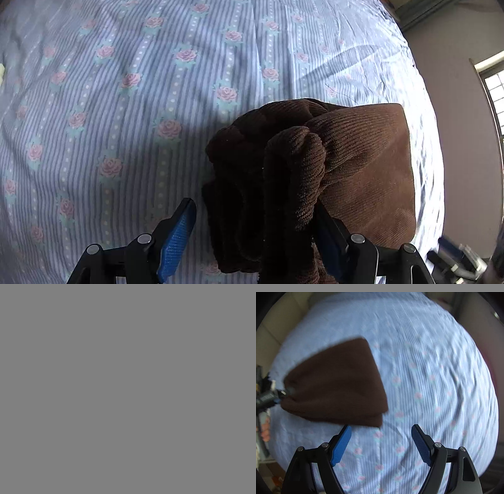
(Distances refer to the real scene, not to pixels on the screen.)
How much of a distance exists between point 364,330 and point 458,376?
377mm

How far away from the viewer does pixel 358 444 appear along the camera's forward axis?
20.6 centimetres

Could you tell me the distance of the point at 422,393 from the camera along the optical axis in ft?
0.749

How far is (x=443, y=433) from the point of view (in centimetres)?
20.0

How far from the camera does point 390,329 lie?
11.64 inches

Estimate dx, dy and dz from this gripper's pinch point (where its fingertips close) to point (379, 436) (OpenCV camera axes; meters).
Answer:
(-0.006, 0.053, 0.080)

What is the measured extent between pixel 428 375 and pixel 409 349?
0.329 feet

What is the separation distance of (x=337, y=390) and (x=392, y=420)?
0.142 meters

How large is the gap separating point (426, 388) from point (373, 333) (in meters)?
0.259

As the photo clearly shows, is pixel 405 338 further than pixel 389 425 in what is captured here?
Yes

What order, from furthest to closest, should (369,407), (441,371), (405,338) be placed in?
1. (405,338)
2. (441,371)
3. (369,407)

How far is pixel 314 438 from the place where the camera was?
0.692ft

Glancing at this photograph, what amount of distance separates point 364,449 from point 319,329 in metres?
0.610

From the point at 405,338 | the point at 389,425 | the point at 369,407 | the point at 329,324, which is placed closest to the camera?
the point at 369,407

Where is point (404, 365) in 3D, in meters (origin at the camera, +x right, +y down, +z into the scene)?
(0.062, -0.089, 0.248)

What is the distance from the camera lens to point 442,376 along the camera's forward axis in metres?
0.238

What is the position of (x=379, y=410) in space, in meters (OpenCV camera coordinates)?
(-0.005, 0.024, 0.185)

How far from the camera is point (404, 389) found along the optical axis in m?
0.232

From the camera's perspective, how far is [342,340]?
292mm

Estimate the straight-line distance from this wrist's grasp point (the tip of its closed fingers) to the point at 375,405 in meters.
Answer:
0.059

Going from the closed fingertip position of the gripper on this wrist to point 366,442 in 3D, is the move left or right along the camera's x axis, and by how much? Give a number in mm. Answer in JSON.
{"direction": "left", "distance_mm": 37}

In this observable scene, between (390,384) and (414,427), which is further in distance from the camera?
(390,384)

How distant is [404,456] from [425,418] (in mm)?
104

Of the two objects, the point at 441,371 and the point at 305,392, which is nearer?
the point at 305,392

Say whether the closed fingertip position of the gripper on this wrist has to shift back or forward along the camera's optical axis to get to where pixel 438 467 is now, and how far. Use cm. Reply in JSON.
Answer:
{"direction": "back", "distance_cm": 8.6}

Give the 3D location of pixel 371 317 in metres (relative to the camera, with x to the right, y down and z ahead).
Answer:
(-0.047, -0.379, 0.331)

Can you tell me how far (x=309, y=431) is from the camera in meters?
0.214
